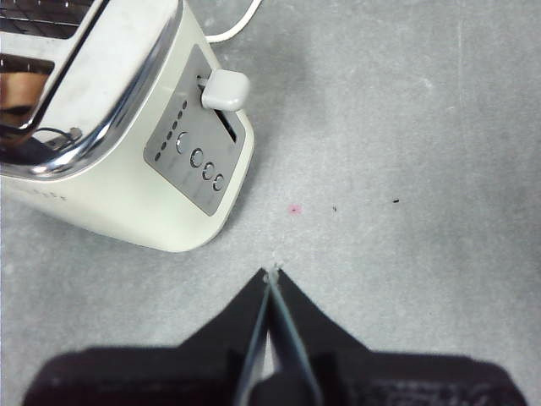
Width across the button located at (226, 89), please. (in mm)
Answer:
Around 29 millimeters, I'd say.
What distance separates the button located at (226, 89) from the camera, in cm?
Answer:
I'd say 24.4 centimeters.
